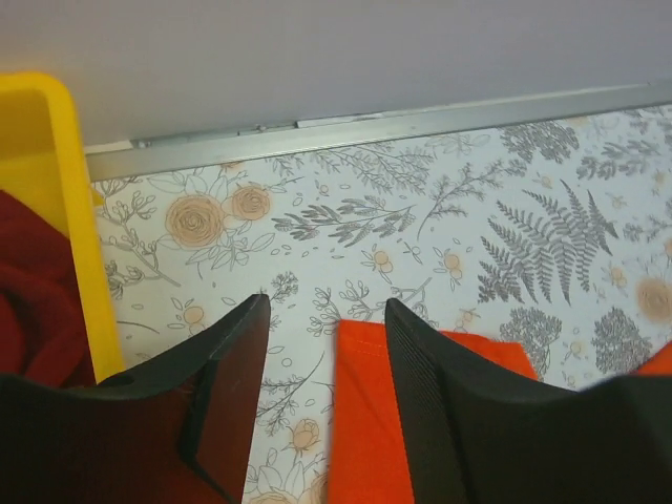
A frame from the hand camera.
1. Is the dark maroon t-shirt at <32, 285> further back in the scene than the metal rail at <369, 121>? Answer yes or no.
No.
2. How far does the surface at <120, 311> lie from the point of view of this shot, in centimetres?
Approximately 27 centimetres.
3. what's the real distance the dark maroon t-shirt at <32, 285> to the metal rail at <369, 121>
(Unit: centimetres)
Approximately 26 centimetres.
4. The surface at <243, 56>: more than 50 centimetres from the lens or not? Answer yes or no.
No.
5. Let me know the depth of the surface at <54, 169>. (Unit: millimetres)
Approximately 276 millimetres.
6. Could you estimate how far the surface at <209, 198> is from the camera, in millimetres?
Approximately 296 millimetres.
